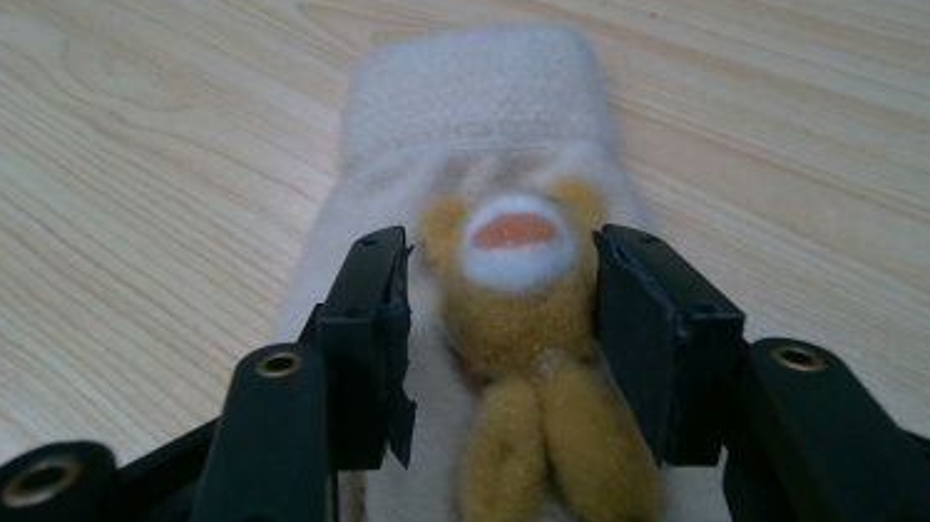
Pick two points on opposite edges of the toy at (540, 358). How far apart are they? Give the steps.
True span ≈ 4.9 cm
Endpoints: (517, 194), (558, 482)
Span in the image = √((558 − 517)² + (482 − 194)²) = 291 px
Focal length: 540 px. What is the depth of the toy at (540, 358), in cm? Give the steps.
Distance = focal length × true span ÷ span in the image = 540 × 4.9 ÷ 291 = 9.1 cm
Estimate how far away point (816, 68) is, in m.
0.17
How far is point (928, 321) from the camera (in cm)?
12.4
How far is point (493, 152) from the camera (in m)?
0.14
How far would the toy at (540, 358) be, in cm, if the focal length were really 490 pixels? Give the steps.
Distance = focal length × true span ÷ span in the image = 490 × 4.9 ÷ 291 = 8.3 cm
